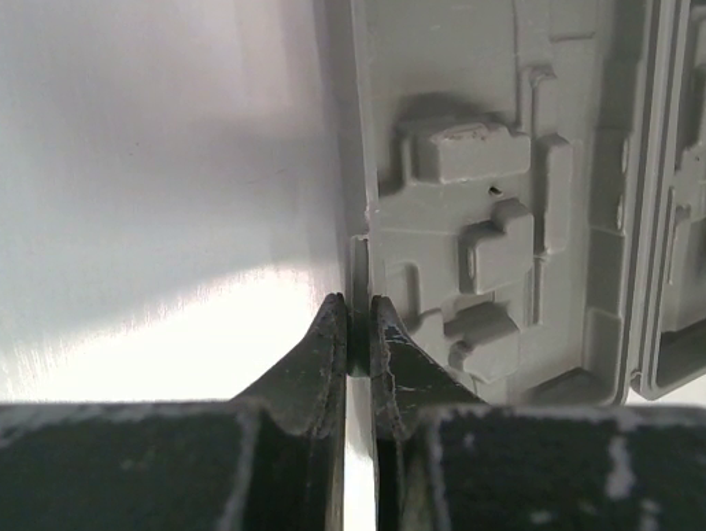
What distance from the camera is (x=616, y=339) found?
22.4 centimetres

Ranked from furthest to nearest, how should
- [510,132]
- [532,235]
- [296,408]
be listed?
[532,235], [510,132], [296,408]

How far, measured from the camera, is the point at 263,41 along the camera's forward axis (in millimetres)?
144

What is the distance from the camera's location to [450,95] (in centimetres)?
16.3

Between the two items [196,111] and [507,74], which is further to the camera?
[507,74]

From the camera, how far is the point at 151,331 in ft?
0.510

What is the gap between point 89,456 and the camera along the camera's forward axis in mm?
33

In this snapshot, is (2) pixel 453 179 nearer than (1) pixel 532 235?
Yes

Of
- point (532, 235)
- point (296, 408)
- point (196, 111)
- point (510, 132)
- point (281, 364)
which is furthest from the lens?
point (532, 235)

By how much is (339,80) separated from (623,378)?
17.6 centimetres

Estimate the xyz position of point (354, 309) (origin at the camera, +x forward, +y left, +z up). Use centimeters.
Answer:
(13.2, 0.0, -1.1)

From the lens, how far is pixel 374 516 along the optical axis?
2.42 inches

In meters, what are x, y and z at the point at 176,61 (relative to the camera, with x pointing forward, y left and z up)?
(0.136, 0.046, 0.053)

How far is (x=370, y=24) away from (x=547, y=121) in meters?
0.074

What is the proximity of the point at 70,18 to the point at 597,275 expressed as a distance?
203 millimetres

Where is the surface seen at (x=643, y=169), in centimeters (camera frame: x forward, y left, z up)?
(19.4, -10.9, 3.6)

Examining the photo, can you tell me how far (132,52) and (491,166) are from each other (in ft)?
0.342

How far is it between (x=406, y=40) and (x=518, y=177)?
0.205ft

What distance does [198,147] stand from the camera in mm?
145

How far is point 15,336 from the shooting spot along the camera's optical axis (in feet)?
0.461

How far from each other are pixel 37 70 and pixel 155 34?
0.094 ft

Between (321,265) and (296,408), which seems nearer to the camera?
(296,408)

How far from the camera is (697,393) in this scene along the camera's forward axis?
0.301 meters
